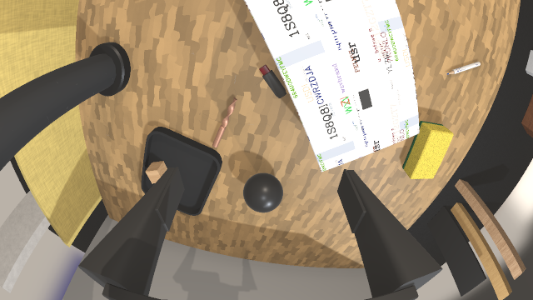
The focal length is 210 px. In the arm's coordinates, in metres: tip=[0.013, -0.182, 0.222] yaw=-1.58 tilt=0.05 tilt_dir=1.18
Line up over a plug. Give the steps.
Plug: at (272, 82)
Going straight down, the gripper lands at: (268, 88)
Offset right in the picture ≈ 0.006 m
Offset up in the picture ≈ 0.012 m
Picture right, in the arm's axes = (cos(yaw), sin(yaw)) = (cos(-1.58), sin(-1.58)) = (-0.009, -1.000)
Picture up, in the arm's axes = (-sin(yaw), cos(yaw)) = (1.000, -0.009)
Move = offset right · picture right + offset up · picture up = 0.006 · (-0.009, -1.000) + 0.012 · (1.000, -0.009) = (0.012, -0.006) m
New position = tip + move = (0.013, -0.182) + (0.012, -0.006) = (0.025, -0.188) m
Distance to move = √(0.012² + (-0.006)²) = 0.013 m
Lined up before moving (within 0.02 m)? 0.013 < 0.02, so yes
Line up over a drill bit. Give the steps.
Drill bit: at (224, 123)
Going straight down, the gripper lands at: (268, 88)
Offset right in the picture ≈ -0.064 m
Offset up in the picture ≈ -0.054 m
Picture right, in the arm's axes = (cos(yaw), sin(yaw)) = (cos(-1.58), sin(-1.58)) = (-0.009, -1.000)
Picture up, in the arm's axes = (-sin(yaw), cos(yaw)) = (1.000, -0.009)
Move = offset right · picture right + offset up · picture up = -0.064 · (-0.009, -1.000) + (-0.054) · (1.000, -0.009) = (-0.053, 0.064) m
New position = tip + move = (0.013, -0.182) + (-0.053, 0.064) = (-0.040, -0.118) m
Distance to move = √((-0.053)² + 0.064²) = 0.083 m
Lined up before moving (within 0.02 m)? 0.083 ≥ 0.02, so no
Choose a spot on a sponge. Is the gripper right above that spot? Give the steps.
Sponge: at (427, 151)
Going straight down, the gripper lands at: (268, 88)
Offset right in the picture ≈ 0.279 m
Offset up in the picture ≈ -0.068 m
Picture right, in the arm's axes = (cos(yaw), sin(yaw)) = (cos(-1.58), sin(-1.58)) = (-0.009, -1.000)
Picture up, in the arm's axes = (-sin(yaw), cos(yaw)) = (1.000, -0.009)
Move = offset right · picture right + offset up · picture up = 0.279 · (-0.009, -1.000) + (-0.068) · (1.000, -0.009) = (-0.071, -0.278) m
New position = tip + move = (0.013, -0.182) + (-0.071, -0.278) = (-0.058, -0.460) m
Distance to move = √((-0.071)² + (-0.278)²) = 0.287 m
Lined up (within 0.02 m)? 0.287 ≥ 0.02, so no
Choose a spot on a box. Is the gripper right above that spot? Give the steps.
Box: at (343, 72)
Going straight down, the gripper lands at: (268, 88)
Offset right in the picture ≈ 0.071 m
Offset up in the picture ≈ 0.046 m
Picture right, in the arm's axes = (cos(yaw), sin(yaw)) = (cos(-1.58), sin(-1.58)) = (-0.009, -1.000)
Picture up, in the arm's axes = (-sin(yaw), cos(yaw)) = (1.000, -0.009)
Move = offset right · picture right + offset up · picture up = 0.071 · (-0.009, -1.000) + 0.046 · (1.000, -0.009) = (0.045, -0.071) m
New position = tip + move = (0.013, -0.182) + (0.045, -0.071) = (0.058, -0.253) m
Distance to move = √(0.045² + (-0.071)²) = 0.084 m
Lined up (within 0.02 m)? 0.084 ≥ 0.02, so no
